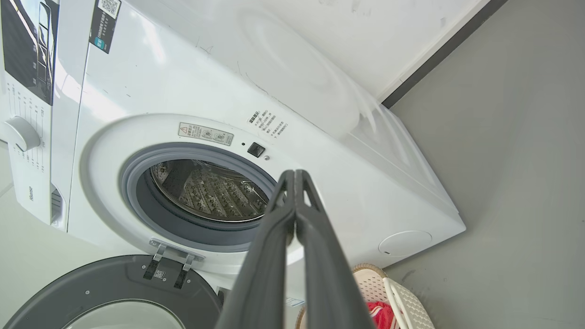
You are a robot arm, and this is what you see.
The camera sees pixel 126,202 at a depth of 19 inches.
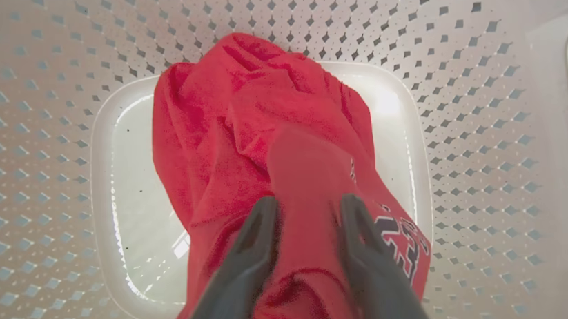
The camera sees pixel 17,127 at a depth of 7 inches.
